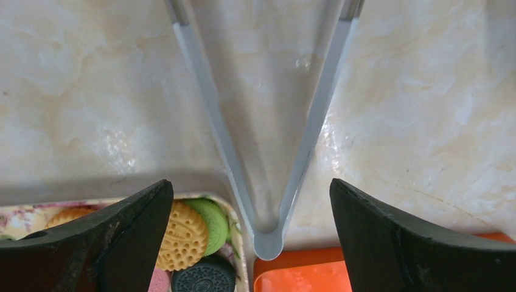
Prompt: Suppose the floral tray at x=24, y=218 moved straight down the image without any sideways drift. Would it end up in the right half of the frame?
(a) yes
(b) no
Response: b

Prompt: If the orange cookie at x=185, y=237 were pushed farther away from the gripper in the camera view, which side of the gripper would it end up on, left or right?
(a) right
(b) left
Response: b

